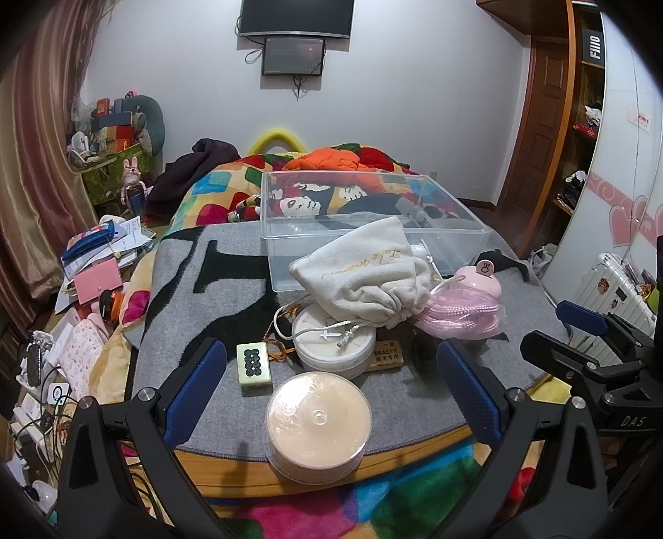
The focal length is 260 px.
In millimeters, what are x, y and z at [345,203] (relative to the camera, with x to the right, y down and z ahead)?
(20, -96, 373)

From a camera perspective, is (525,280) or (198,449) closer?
(198,449)

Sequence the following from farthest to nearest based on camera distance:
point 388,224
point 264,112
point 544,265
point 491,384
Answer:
point 264,112
point 544,265
point 388,224
point 491,384

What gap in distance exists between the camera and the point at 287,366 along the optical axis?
19.4 cm

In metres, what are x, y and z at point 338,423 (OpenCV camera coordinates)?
(0.003, 0.074, 0.105)

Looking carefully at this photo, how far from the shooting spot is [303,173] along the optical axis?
329mm

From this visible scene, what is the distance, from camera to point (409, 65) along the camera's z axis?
4.492 ft

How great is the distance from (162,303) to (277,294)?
0.126 meters

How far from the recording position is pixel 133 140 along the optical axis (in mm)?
1154

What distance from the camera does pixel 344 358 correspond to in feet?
0.545

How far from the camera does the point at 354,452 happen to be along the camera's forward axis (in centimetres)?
9.5

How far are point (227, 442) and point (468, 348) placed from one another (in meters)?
0.230

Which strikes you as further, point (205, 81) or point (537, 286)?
point (205, 81)

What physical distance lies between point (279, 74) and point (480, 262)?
170.9cm

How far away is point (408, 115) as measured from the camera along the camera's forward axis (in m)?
1.646

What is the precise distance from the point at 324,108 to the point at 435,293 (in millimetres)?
1776

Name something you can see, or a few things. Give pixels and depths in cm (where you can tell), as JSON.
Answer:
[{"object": "mahjong tile", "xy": [254, 365], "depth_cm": 17.3}, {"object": "cream drawstring pouch", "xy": [361, 274], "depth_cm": 17.8}, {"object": "clear plastic bin", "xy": [310, 243]}, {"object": "white round tin", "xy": [334, 346], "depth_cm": 17.4}, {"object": "pink round box", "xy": [483, 278], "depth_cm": 23.6}, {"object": "round clear disc case", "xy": [317, 427]}]

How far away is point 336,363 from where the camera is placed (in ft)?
0.542
